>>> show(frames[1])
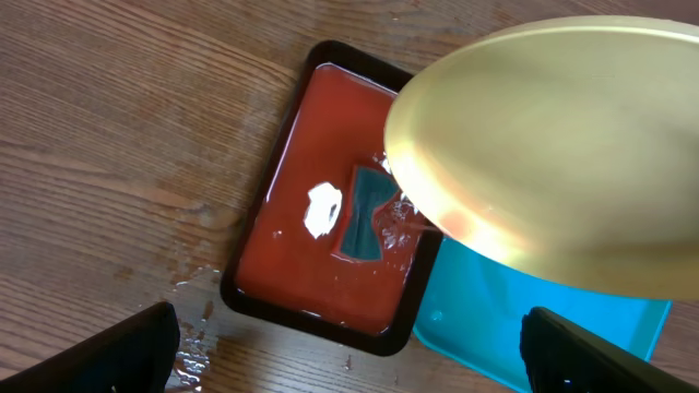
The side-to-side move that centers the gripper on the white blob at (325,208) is 27 millimeters left.
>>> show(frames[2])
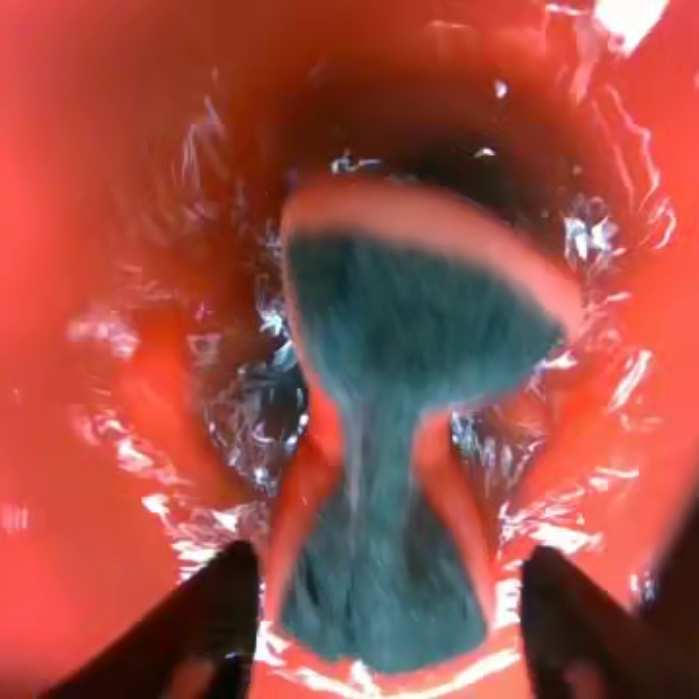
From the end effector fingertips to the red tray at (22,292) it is 87 millimeters.
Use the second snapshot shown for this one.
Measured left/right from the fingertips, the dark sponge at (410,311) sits 3 millimeters right.
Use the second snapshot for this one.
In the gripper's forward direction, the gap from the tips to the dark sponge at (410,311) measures 14 millimeters.
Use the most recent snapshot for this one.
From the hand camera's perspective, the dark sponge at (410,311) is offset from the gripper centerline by 37 millimeters up.
